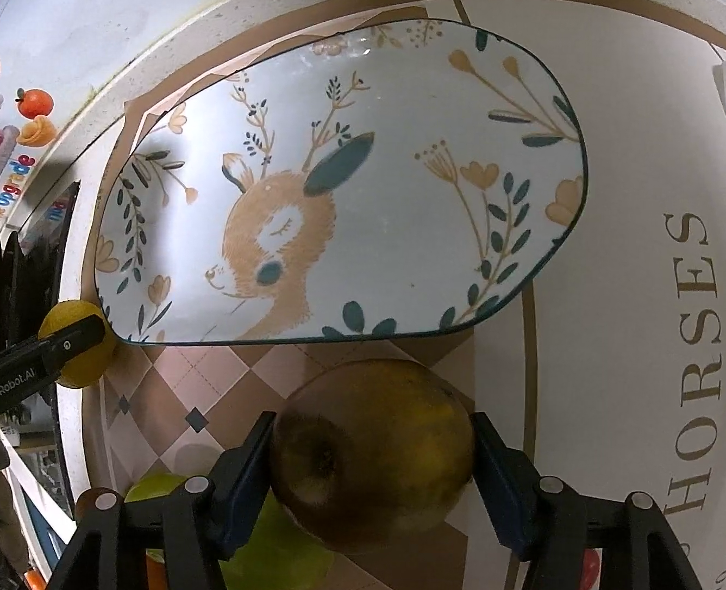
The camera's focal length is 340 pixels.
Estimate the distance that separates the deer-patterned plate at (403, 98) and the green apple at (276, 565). Best guess: 20.8 cm.
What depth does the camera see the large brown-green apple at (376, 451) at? Close to 7.4 cm.
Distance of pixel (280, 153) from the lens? I'd estimate 16.2 cm.
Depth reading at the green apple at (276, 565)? It's roughly 9.1 cm from the lens.
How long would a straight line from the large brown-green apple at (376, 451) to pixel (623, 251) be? About 12.6 cm, straight-line.
